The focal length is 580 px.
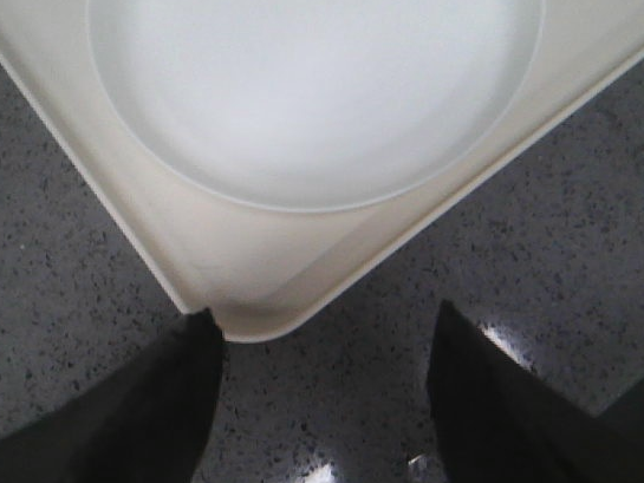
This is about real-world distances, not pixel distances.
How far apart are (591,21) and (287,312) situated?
0.572 ft

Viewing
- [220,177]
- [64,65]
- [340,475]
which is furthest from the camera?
[64,65]

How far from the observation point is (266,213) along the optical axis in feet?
0.782

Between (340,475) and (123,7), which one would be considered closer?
(340,475)

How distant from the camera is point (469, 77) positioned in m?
0.239

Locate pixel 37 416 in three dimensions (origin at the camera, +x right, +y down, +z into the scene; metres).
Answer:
(-0.112, 0.068, 0.232)

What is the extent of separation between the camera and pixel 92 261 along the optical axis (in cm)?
24.3

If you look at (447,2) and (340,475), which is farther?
(447,2)

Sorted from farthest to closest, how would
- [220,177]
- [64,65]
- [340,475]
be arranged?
[64,65] > [220,177] > [340,475]

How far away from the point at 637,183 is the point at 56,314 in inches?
9.38

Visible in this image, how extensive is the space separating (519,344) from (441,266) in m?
0.041

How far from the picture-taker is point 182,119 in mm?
248

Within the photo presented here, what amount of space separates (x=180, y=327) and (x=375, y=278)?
0.128 meters

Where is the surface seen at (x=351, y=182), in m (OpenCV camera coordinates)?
(0.012, -0.024, 0.234)

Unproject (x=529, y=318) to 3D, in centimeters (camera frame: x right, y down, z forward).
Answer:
(7.9, 2.9, 22.2)

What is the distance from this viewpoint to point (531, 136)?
231 millimetres

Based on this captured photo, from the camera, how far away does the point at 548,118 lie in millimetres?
235

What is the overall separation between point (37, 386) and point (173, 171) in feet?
0.331

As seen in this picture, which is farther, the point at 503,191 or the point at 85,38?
the point at 85,38

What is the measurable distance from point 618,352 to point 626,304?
0.72 inches

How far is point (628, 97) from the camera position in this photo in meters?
0.235

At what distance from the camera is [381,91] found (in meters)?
0.243

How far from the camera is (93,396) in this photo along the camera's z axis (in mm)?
86
